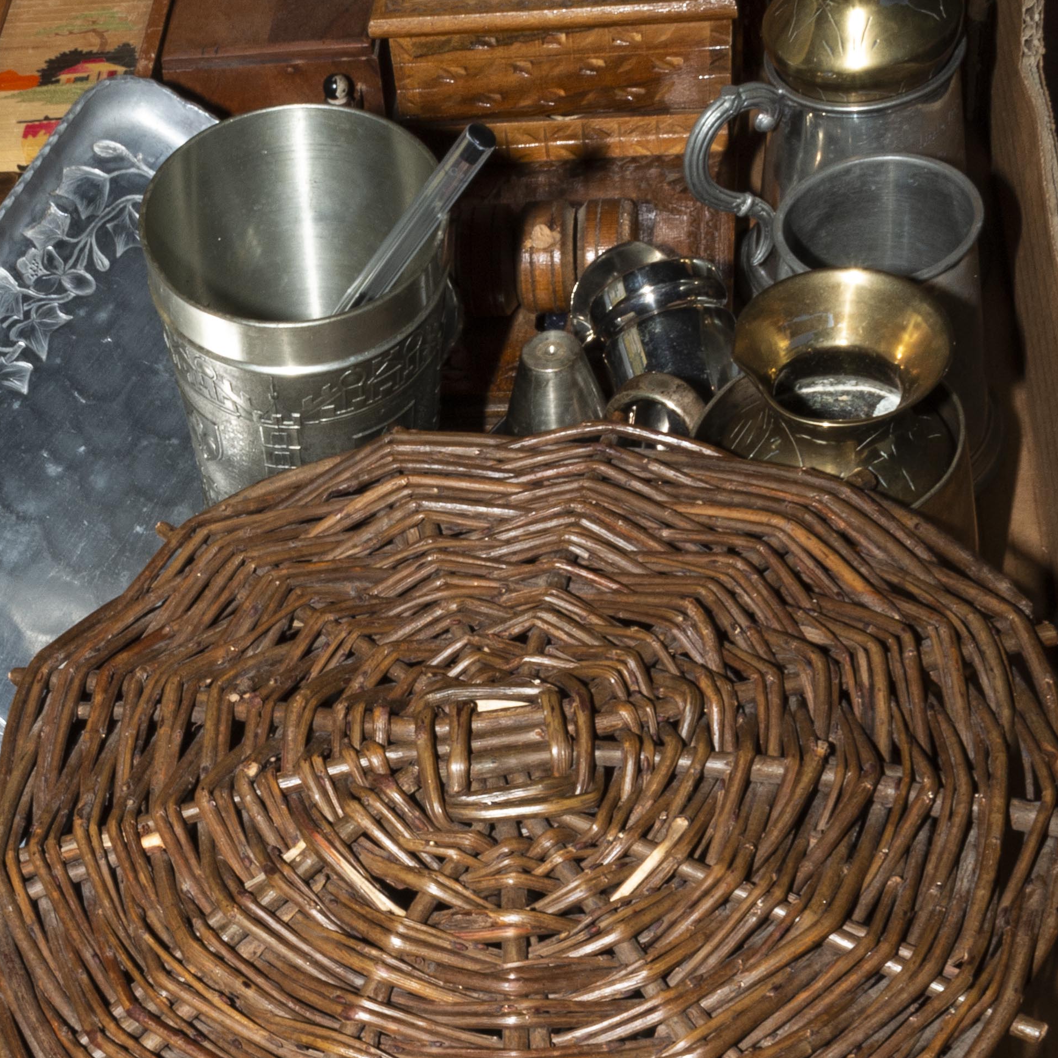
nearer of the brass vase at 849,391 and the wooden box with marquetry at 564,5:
the brass vase
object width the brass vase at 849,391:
0.07 m
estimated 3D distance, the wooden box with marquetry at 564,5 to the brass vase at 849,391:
0.18 m
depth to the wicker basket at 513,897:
0.56 m
